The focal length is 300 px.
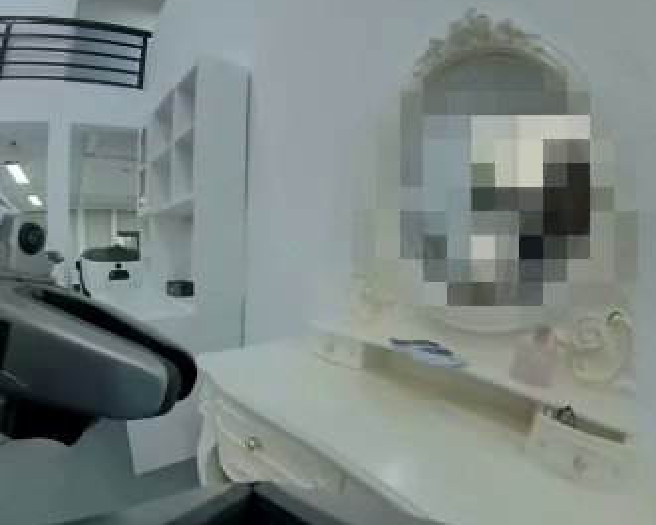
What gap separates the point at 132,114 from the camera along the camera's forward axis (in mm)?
2558

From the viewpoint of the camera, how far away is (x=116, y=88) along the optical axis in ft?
7.962

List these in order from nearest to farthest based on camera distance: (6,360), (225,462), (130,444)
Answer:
(6,360)
(225,462)
(130,444)

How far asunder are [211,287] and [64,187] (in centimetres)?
228.1

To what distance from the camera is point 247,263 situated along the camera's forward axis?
1323 millimetres

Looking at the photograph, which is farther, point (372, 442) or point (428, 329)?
point (428, 329)

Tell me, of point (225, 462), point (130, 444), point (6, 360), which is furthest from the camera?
point (130, 444)

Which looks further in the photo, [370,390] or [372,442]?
[370,390]

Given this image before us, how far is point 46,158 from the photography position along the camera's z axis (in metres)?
2.022

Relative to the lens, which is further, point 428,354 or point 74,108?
point 74,108

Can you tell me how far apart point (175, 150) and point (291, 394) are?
1.246 metres

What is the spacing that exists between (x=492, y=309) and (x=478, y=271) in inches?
3.95

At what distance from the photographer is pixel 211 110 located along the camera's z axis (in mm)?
1171

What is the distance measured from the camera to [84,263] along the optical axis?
74.43 inches

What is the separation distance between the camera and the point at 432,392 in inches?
23.76

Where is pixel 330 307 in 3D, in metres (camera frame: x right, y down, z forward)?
(0.012, 0.142, 0.968)

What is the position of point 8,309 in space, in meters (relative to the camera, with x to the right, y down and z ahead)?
(-0.111, 0.010, 0.069)

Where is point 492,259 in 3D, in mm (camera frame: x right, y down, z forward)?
(357, -17, 652)

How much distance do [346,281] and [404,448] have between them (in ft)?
1.889

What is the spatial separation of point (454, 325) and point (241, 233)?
3.146 feet

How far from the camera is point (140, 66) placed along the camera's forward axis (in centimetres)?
255.9

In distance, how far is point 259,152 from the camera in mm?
1257

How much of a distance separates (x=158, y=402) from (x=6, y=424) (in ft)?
0.382
